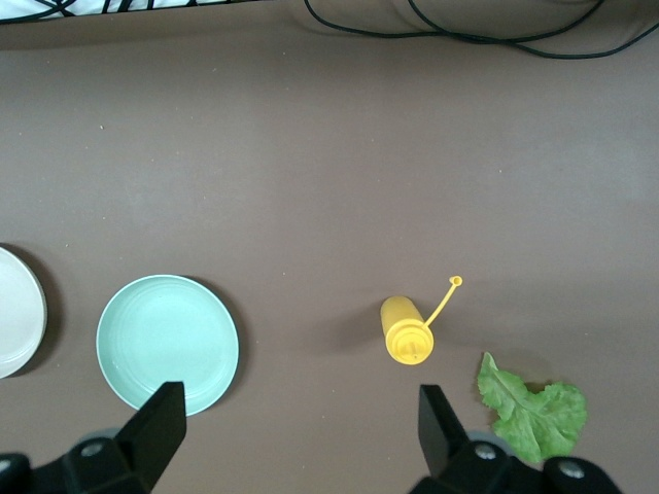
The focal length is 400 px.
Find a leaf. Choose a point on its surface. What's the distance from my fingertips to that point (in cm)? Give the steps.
Where the fingertips would meet: pixel (305, 393), depth ~ 16.4 cm
Leaf: pixel (541, 424), depth ~ 52.7 cm
Forward = object depth - fingertip depth = 52.7 - 16.4 = 36.3 cm
Right of the fingertips ~ 29.0 cm
Down from the fingertips ~ 17.5 cm
Straight-line distance = sqrt(forward**2 + right**2 + down**2) = sqrt(36.3**2 + 29.0**2 + 17.5**2) = 49.6 cm
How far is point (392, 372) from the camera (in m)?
0.55
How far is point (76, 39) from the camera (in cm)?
54.4
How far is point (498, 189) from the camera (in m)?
0.52
